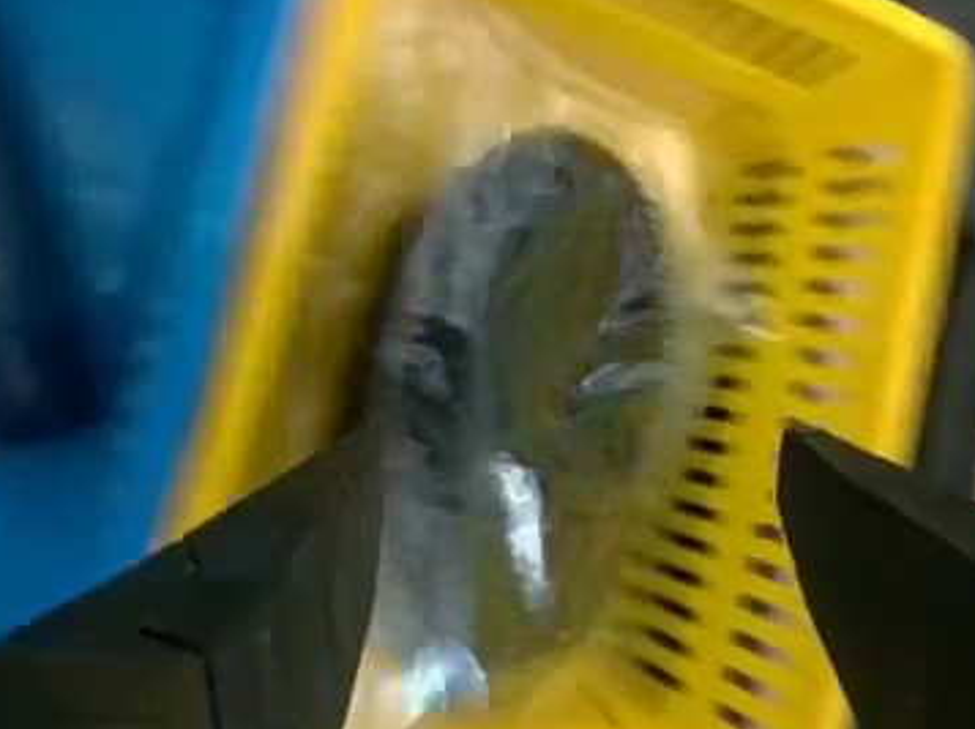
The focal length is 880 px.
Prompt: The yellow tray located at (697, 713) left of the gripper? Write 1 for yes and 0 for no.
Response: 0

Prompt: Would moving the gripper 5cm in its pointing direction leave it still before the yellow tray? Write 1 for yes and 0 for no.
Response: 0

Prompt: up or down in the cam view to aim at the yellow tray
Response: Down

